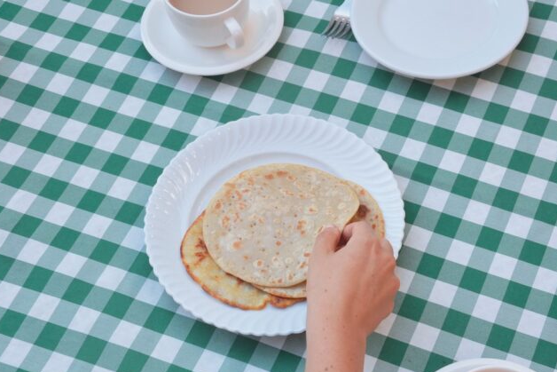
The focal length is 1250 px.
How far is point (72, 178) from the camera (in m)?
1.317
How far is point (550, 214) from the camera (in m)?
1.259
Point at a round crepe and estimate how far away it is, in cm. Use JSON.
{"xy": [273, 220], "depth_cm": 121.4}
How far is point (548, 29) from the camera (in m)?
1.403
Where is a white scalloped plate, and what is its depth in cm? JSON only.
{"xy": [231, 161], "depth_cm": 128.3}
